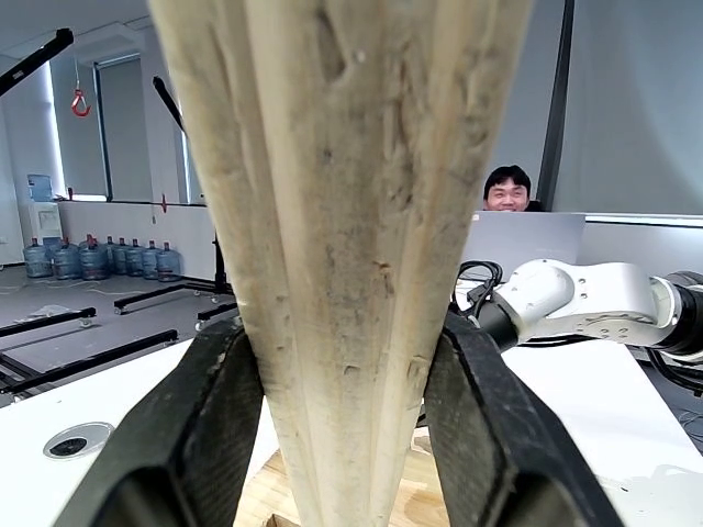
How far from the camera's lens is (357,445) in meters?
0.09

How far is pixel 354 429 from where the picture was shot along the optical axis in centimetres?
8.7

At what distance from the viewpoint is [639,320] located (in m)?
0.28

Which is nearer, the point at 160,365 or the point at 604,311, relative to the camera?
the point at 604,311

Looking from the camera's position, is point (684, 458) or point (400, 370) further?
point (684, 458)

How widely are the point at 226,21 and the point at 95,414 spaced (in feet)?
1.51

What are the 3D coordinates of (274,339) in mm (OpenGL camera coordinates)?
(-17, -11, -72)

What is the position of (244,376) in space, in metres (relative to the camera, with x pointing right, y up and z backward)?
(-0.023, -0.019, -0.072)

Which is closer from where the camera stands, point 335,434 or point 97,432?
point 335,434

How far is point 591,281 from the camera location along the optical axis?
0.29m

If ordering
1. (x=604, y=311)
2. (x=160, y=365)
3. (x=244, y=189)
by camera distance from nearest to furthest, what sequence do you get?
(x=244, y=189) < (x=604, y=311) < (x=160, y=365)

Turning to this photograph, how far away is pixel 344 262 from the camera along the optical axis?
0.06m

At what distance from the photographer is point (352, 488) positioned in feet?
0.34

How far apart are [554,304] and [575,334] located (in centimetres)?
4.6

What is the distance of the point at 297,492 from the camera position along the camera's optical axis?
0.11m

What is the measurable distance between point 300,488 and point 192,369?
0.07 metres

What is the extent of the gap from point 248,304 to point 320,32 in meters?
0.05

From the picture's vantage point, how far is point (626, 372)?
51.7 cm

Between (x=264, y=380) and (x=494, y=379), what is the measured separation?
52 mm

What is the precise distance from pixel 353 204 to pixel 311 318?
0.082 feet

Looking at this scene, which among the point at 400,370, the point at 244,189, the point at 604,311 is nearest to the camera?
the point at 244,189

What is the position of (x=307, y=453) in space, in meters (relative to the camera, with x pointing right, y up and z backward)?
(-0.013, -0.048, -0.097)

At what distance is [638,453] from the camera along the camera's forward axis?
341 millimetres
